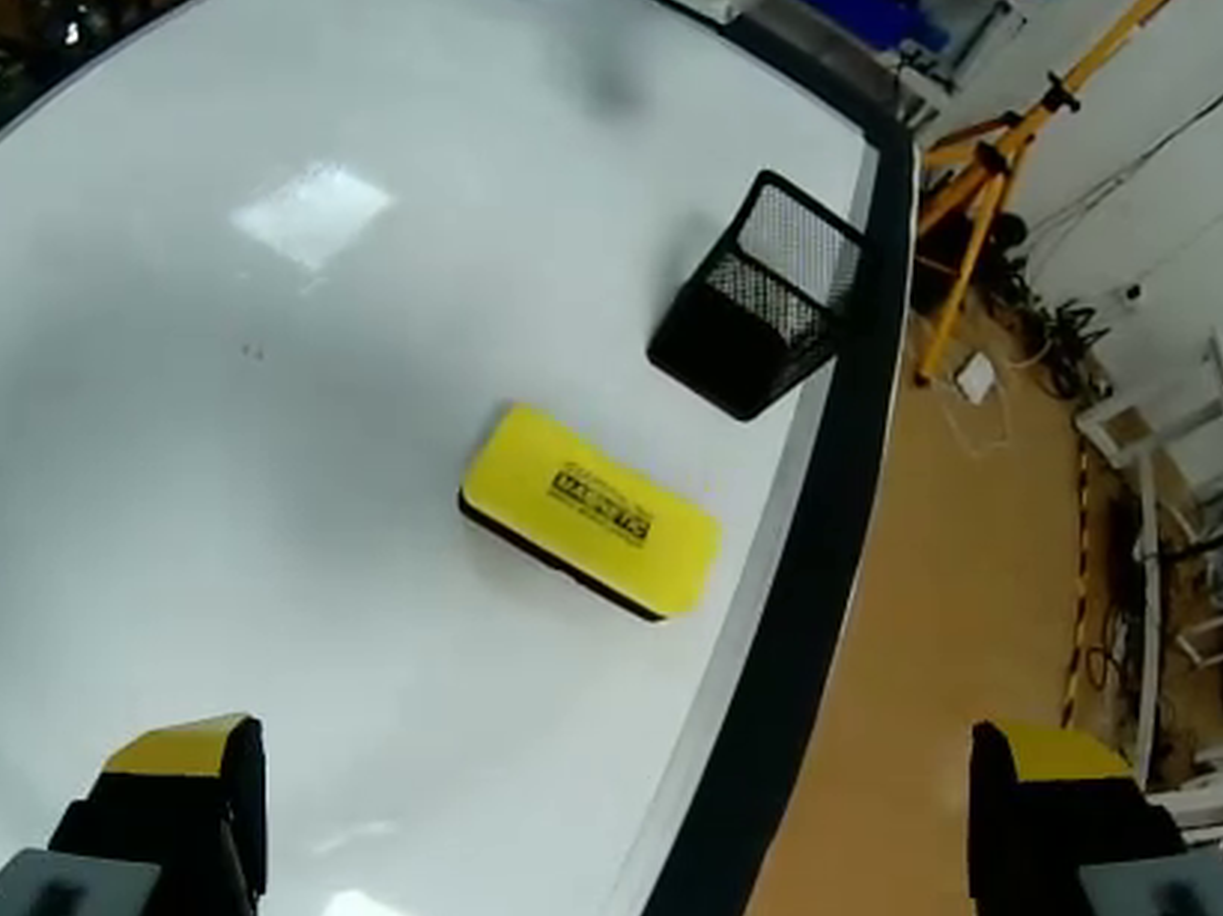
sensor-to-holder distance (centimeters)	26.8
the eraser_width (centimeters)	5.1
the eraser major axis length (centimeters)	11.3
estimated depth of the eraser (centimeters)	26.4
